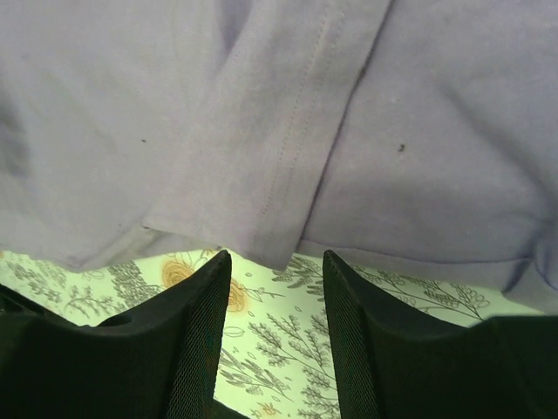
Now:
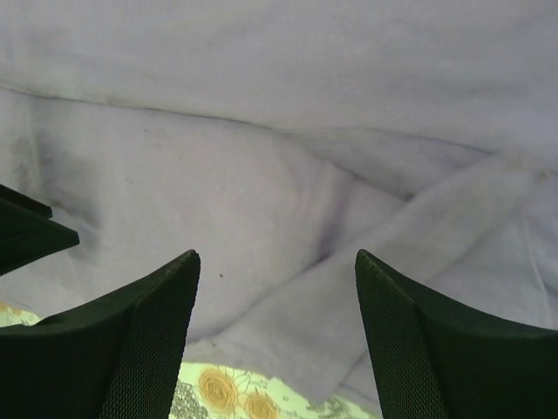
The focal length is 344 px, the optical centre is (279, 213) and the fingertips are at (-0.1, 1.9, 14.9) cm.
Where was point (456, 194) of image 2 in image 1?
out of view
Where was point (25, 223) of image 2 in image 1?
out of view
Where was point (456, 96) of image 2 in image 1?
out of view
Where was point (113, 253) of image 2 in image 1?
[44, 157]
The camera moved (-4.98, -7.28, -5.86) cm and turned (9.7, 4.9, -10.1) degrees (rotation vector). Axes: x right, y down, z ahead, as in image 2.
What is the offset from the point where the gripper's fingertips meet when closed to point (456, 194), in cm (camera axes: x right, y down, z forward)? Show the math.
Match in image 1: out of view, so can't triangulate
Depth ≈ 18.4 cm
Right of the camera = (x - centre x) · depth / focal length = (456 - 279) · 18.4 / 344 = 9.5 cm
Down from the camera = (y - centre y) · depth / focal length = (194 - 213) · 18.4 / 344 = -1.0 cm
Offset = (right, down, depth) - fingertips = (9.5, -1.0, 18.4) - (-0.1, 1.9, 14.9) = (9.6, -2.9, 3.5) cm
Would closing now pinch that exact spot? no
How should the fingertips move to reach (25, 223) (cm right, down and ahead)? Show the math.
Match in image 1: out of view, so can't triangulate
Depth ≈ 26.3 cm
Right of the camera ≈ -19.7 cm
Down from the camera ≈ 0.8 cm
Offset = (right, down, depth) - fingertips = (-19.7, 0.8, 26.3) - (-0.1, 1.9, 14.9) = (-19.6, -1.1, 11.4) cm
Would closing now pinch that exact spot? no
